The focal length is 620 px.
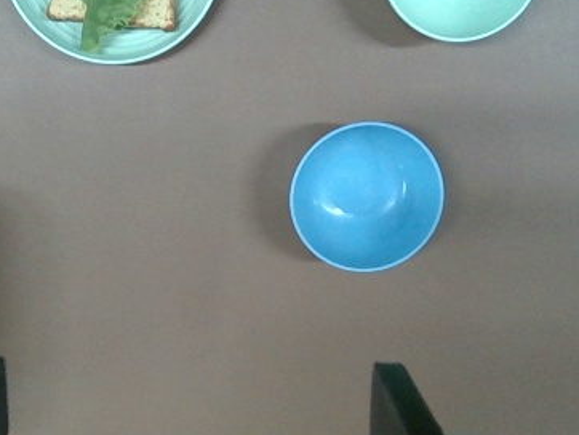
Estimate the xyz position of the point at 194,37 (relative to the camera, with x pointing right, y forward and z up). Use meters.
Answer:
(-0.089, 0.560, 0.167)

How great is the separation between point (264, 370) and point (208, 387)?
2.40 inches

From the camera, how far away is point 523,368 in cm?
66.6

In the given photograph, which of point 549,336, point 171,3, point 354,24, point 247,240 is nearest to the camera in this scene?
point 171,3

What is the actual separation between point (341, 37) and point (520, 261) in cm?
28.2

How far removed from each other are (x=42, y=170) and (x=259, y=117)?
21.8cm

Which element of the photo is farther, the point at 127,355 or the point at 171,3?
the point at 127,355

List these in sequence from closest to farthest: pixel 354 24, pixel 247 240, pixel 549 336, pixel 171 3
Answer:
1. pixel 171 3
2. pixel 354 24
3. pixel 247 240
4. pixel 549 336

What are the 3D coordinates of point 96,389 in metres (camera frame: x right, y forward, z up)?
(-0.201, 0.645, -0.178)

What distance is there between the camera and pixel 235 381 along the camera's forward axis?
2.139 feet

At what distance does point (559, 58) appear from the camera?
58.8cm

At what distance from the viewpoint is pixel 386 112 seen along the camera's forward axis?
0.59 meters

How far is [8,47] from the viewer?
549 millimetres

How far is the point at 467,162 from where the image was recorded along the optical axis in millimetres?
609

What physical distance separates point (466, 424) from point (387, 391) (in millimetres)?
586

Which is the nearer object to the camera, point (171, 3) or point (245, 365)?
point (171, 3)

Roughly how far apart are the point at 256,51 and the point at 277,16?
0.122ft

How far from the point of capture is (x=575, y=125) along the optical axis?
60.6 centimetres

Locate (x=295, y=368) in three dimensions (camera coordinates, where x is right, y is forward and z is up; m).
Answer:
(0.004, 0.652, -0.153)

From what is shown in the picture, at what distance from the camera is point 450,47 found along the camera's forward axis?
57.9 centimetres

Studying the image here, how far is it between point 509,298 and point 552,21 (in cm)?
26.9

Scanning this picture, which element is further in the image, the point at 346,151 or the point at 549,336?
the point at 549,336

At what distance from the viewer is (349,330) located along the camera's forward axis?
0.65 meters
